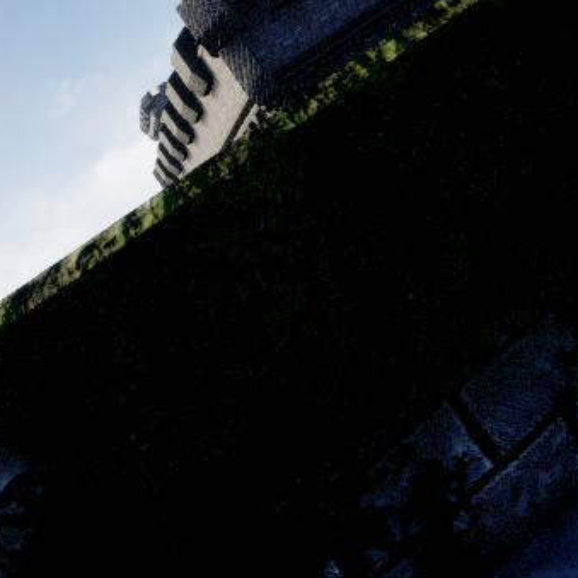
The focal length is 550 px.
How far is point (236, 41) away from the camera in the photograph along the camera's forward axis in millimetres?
16757

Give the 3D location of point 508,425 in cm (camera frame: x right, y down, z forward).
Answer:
(45, 28, 118)

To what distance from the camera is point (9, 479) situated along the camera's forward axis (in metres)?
0.90

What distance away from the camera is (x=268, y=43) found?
17096mm

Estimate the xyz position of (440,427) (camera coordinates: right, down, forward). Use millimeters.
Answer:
(299, 280, 1137)

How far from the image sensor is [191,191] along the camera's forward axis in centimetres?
102

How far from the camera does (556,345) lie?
1221 millimetres

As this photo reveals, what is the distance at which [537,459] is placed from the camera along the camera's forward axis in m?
1.20

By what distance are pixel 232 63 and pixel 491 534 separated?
17.7m

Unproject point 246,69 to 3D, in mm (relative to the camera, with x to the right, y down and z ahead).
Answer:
(-1425, -6814, 16966)

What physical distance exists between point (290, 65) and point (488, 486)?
58.3 feet

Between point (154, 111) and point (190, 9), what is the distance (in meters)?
58.7

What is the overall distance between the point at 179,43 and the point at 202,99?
275 cm

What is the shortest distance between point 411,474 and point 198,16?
59.0 feet

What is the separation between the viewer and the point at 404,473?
3.64ft

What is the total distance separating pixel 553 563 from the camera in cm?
109

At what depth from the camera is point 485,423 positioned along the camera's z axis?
3.82 ft
